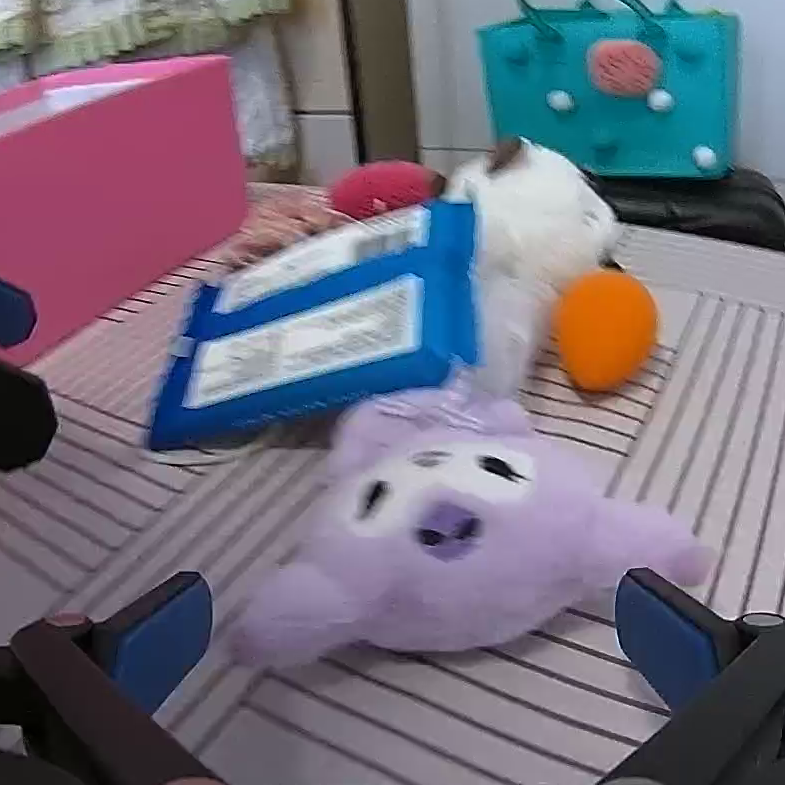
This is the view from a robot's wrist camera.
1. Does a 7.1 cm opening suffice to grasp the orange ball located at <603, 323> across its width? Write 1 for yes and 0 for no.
1
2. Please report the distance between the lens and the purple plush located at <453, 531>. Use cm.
17.4
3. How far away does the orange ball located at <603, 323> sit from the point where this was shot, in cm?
26.5
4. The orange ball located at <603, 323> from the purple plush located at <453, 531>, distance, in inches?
4.9
